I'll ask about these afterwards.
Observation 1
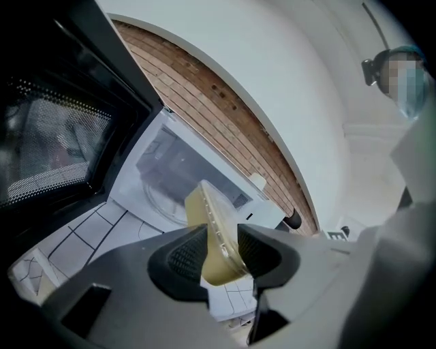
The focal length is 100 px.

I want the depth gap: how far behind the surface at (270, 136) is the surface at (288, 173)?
15.3 centimetres
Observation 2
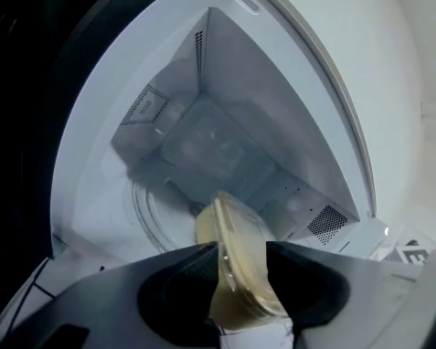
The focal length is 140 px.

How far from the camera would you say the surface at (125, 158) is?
17.2 centimetres
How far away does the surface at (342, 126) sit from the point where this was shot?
7.5 centimetres
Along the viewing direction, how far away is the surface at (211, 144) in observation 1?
20.2 centimetres
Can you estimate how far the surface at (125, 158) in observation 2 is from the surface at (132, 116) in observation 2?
5.6 centimetres
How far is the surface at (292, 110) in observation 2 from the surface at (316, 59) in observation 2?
3.9 centimetres
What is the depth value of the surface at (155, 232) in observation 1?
21.7 centimetres
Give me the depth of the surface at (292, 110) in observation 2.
8.7 centimetres
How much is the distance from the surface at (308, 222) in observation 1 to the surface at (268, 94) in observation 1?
204.0 centimetres
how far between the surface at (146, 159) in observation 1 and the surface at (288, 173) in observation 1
110.3 centimetres
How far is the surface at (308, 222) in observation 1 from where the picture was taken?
137.5 centimetres
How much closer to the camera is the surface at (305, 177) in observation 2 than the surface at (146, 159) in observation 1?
7.8 centimetres
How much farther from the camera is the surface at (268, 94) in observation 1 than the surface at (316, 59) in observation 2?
46.1 centimetres
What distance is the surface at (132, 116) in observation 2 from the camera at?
15.2 centimetres
